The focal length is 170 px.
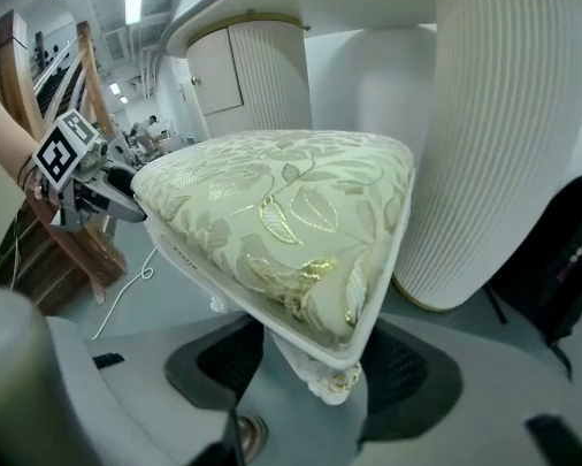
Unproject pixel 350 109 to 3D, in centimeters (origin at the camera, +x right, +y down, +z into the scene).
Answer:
(23.6, -51.3, 60.3)

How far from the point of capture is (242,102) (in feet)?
1.29

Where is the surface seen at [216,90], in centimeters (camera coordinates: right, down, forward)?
(-20.0, -36.5, 36.0)

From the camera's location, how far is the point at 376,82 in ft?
1.49

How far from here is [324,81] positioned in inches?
23.28

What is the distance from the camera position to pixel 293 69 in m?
0.37

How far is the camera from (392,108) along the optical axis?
1.557 feet

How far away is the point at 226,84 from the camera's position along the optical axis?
13.76 inches

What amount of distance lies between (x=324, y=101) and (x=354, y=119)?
17.2cm

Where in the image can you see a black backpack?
(574, 249)

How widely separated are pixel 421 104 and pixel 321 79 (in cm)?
43.6

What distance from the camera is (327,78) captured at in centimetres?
57.7

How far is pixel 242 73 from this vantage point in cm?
33.1
